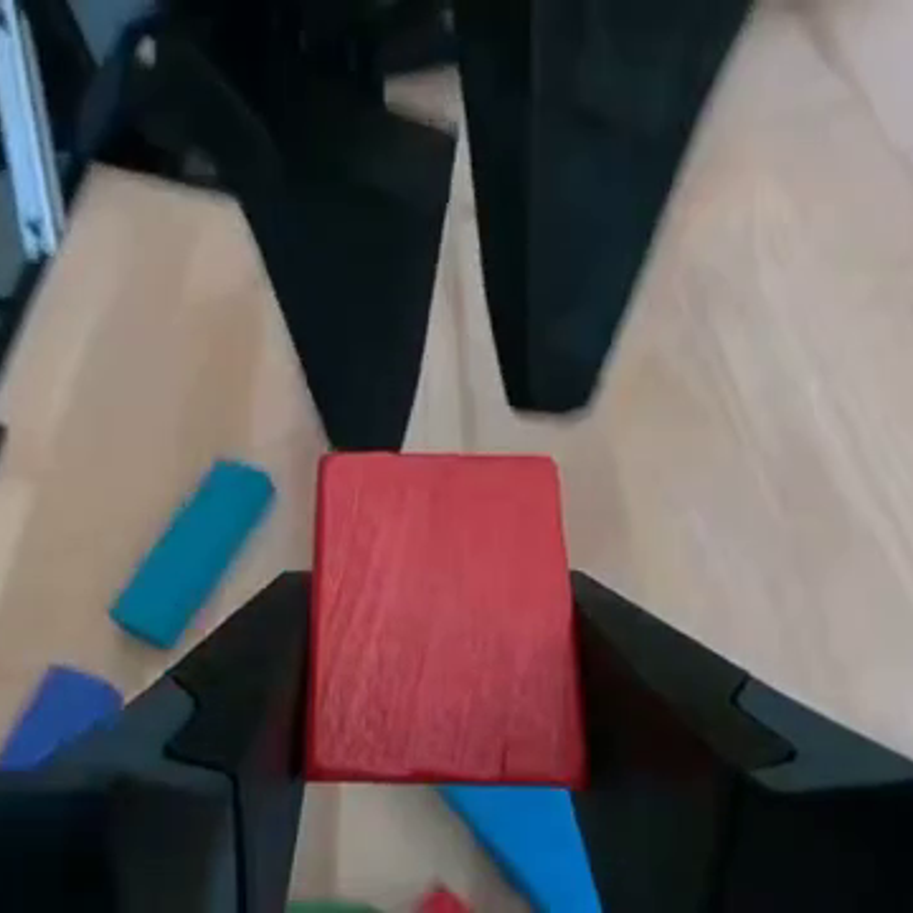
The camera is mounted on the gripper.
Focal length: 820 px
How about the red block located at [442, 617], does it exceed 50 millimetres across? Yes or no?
no
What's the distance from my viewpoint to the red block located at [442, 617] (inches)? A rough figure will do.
about 3 inches
